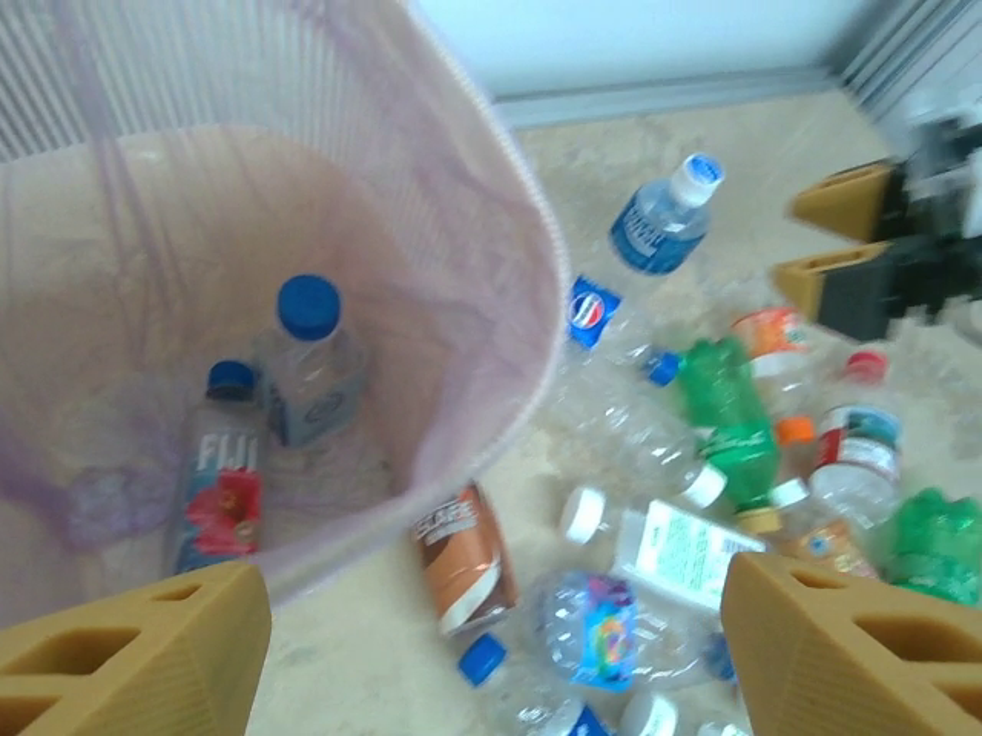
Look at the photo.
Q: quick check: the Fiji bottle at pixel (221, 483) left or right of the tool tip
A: Left
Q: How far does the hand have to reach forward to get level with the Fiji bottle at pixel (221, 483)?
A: 20.8 centimetres
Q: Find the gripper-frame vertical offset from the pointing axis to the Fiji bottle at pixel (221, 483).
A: 14.1 centimetres down
